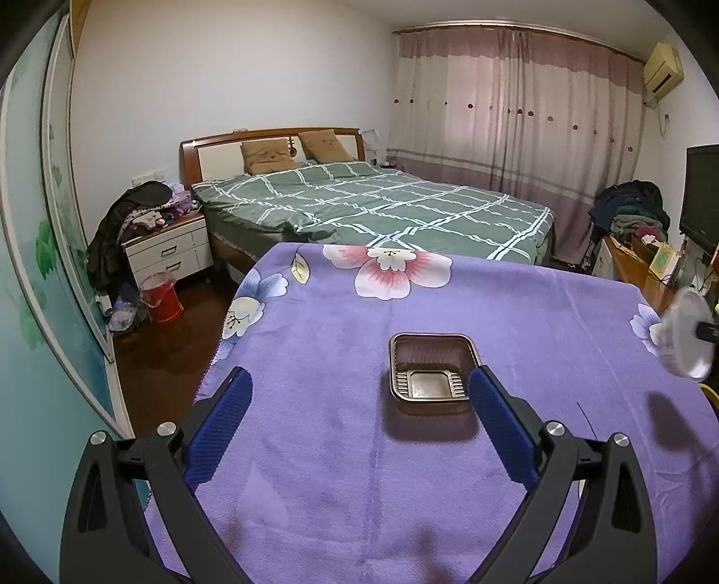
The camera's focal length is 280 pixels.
Give the depth of the surface at column 529, row 336 relative to the camera.
1) 14.3 cm 2) 25.2 cm
=> 2
Range to the surface at column 451, row 475?
1) 8.2 cm 2) 2.8 cm 3) 4.8 cm 4) 13.9 cm
=> 4
Range to the surface at column 521, row 289?
1) 63.5 cm 2) 127.5 cm 3) 31.6 cm
=> 3
If you measured straight from the surface at column 521, row 127 to the surface at column 581, row 229 with a ruler, what would you get?
1) 179.4 cm 2) 79.9 cm 3) 119.7 cm 4) 53.3 cm
=> 3
Would the surface at column 521, row 127 be more than 83 cm from the camera in this shot?
1) No 2) Yes
=> 2
Taking the surface at column 397, row 222 as the reference, how far behind it is the surface at column 581, row 229 in depth?
1) 90.1 cm 2) 49.3 cm
=> 1
